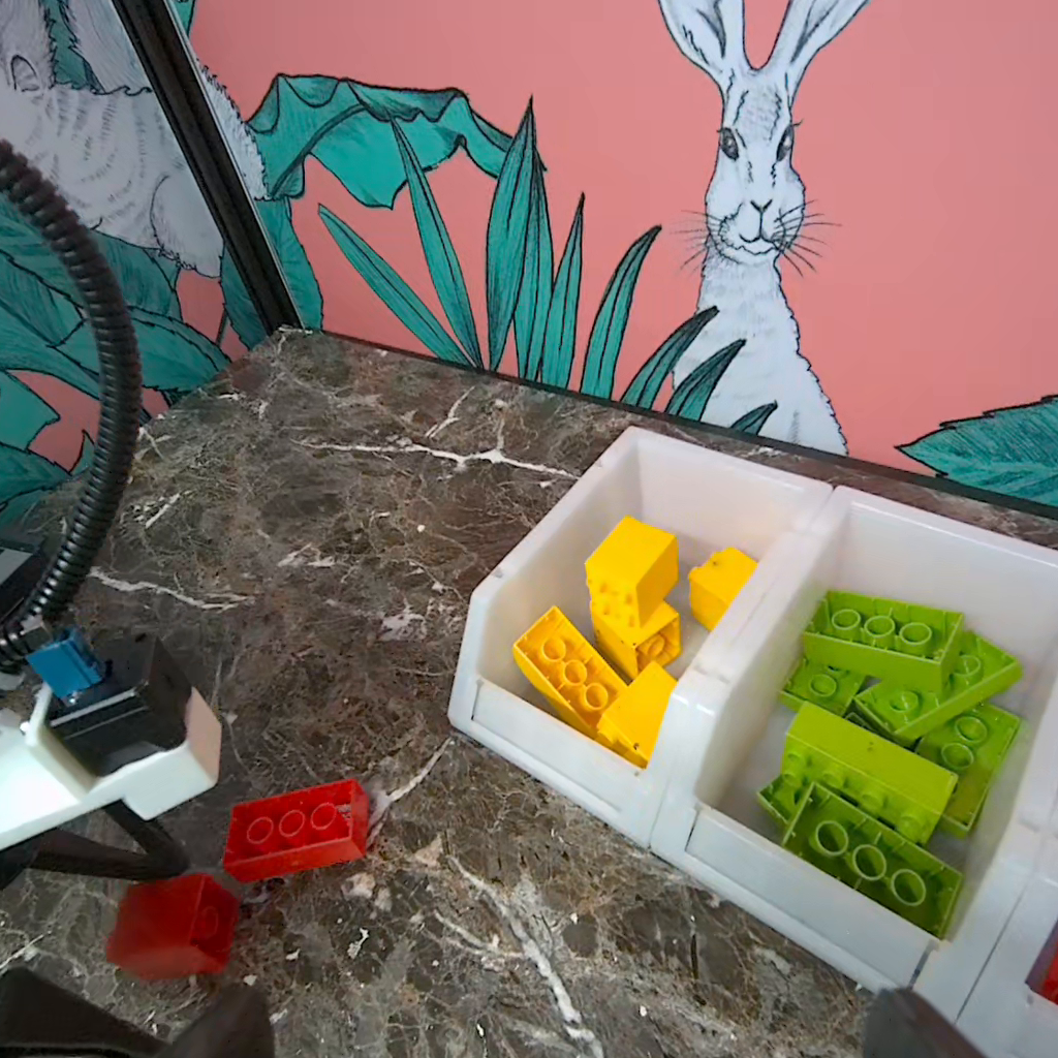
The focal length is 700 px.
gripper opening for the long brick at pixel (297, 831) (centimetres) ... 3.8
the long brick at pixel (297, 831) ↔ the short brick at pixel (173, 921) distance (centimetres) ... 6.0
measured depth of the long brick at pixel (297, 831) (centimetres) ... 33.5
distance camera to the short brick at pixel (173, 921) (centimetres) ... 30.8
